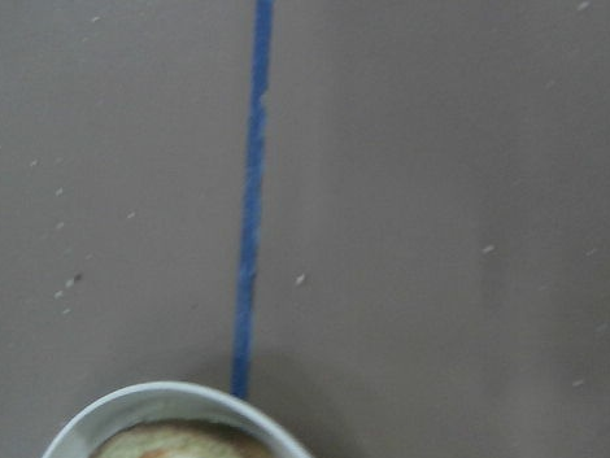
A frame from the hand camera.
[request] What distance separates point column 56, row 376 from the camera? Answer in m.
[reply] 0.342 m
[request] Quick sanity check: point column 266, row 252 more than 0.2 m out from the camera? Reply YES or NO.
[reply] YES
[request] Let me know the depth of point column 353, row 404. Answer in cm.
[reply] 25.8 cm
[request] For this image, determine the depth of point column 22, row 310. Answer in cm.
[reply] 35.8 cm
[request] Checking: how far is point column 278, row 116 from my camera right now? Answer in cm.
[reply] 28.4 cm
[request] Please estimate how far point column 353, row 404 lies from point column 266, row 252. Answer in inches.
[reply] 3.1 in
